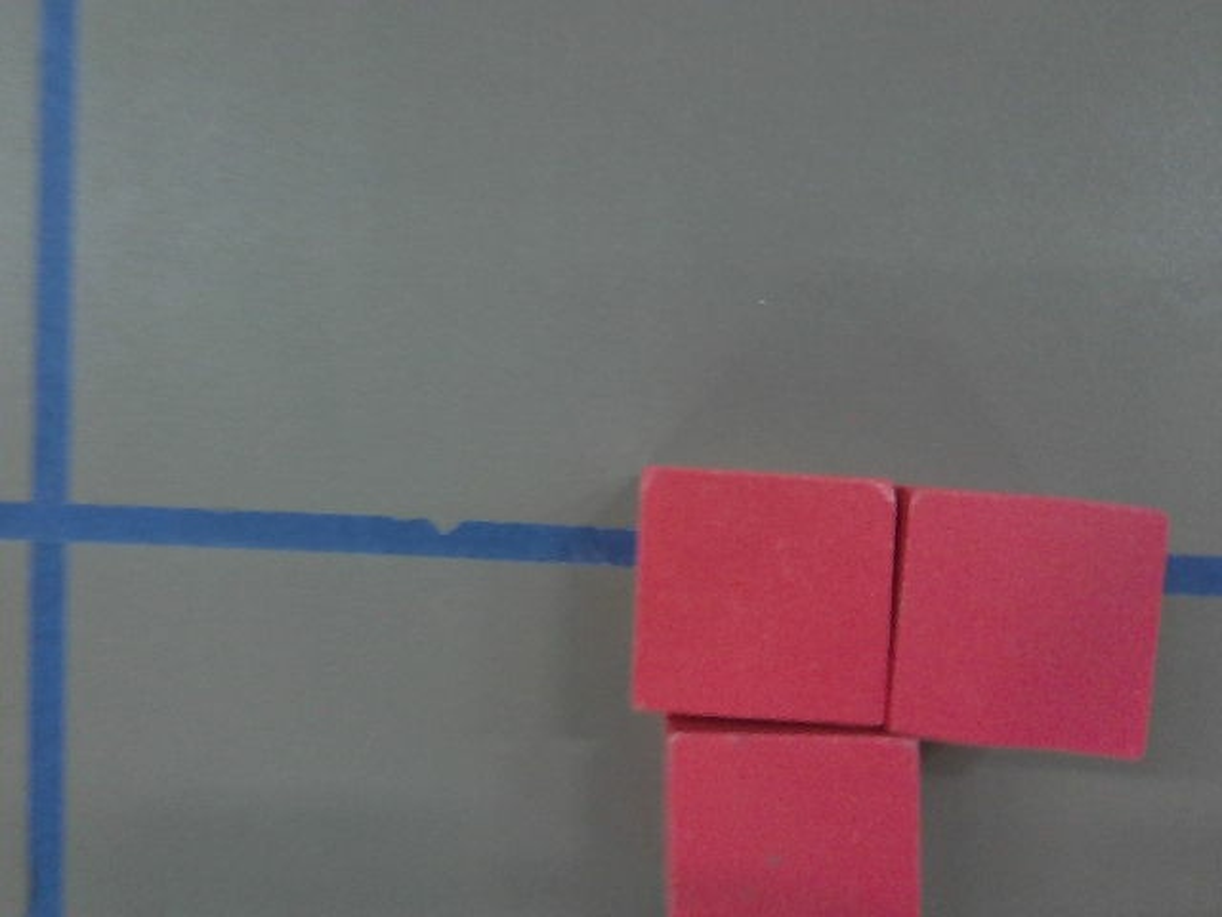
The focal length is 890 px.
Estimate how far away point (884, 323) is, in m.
0.20
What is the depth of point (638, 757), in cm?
20.5
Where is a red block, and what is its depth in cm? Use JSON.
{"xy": [1028, 600], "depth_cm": 15.8}
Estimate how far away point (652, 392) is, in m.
0.20
